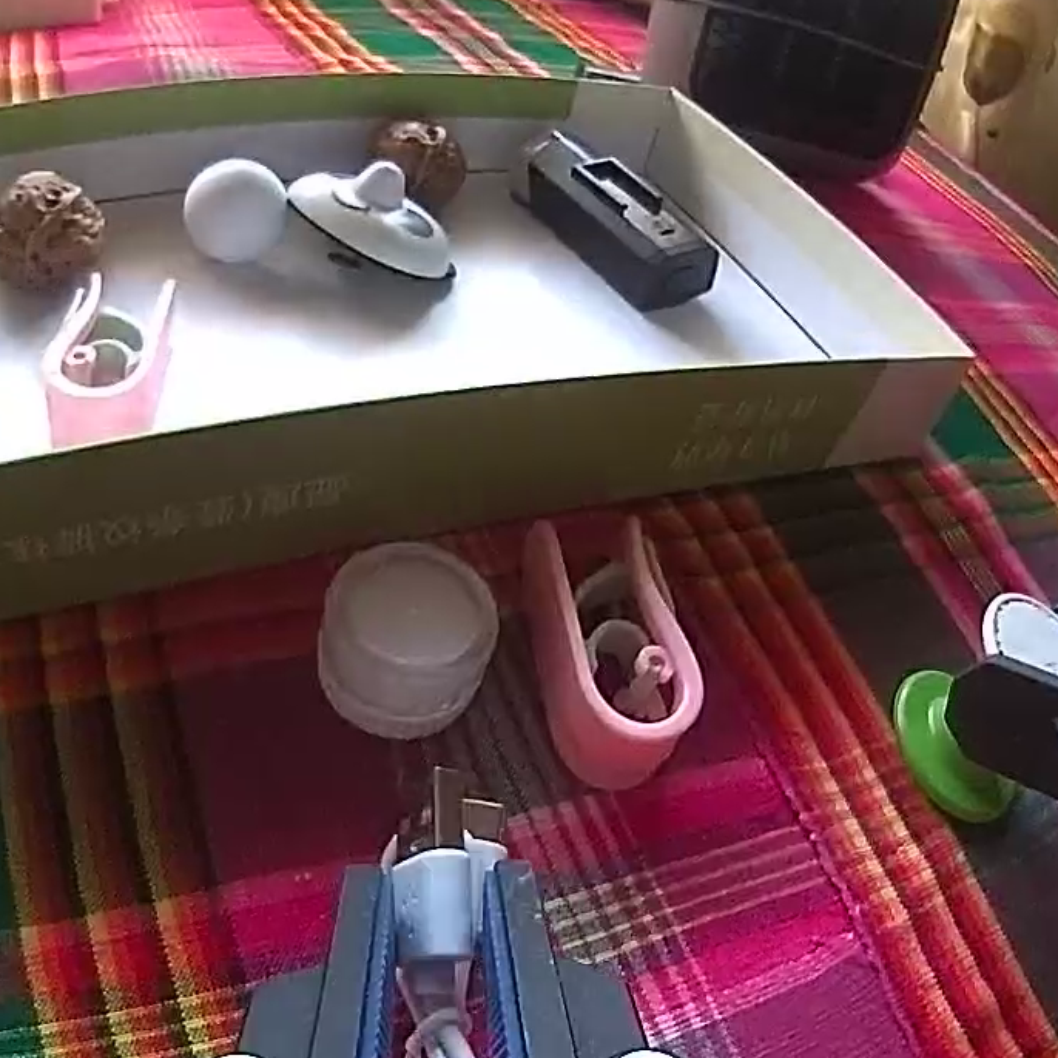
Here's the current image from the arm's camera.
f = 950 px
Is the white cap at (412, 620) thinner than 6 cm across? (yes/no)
Yes.

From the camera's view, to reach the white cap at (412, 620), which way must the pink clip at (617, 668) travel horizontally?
left

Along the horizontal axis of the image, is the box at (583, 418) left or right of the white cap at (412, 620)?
right

